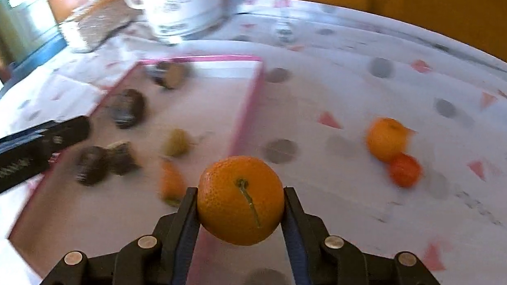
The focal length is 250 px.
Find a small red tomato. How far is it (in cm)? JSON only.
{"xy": [406, 170], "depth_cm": 17.2}
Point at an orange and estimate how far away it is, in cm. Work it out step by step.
Pixel: (239, 191)
Endpoints: (197, 200), (284, 200)
Span in pixels = 284 - 197 = 87 px
Actual span ≈ 3.6 cm
Depth = focal length * actual span / span in pixels = 250 * 3.6 / 87 = 10.3 cm
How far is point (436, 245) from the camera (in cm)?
13.7
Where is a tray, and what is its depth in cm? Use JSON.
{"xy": [63, 216], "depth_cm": 19.6}
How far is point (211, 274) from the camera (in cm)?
15.4
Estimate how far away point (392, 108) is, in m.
0.246
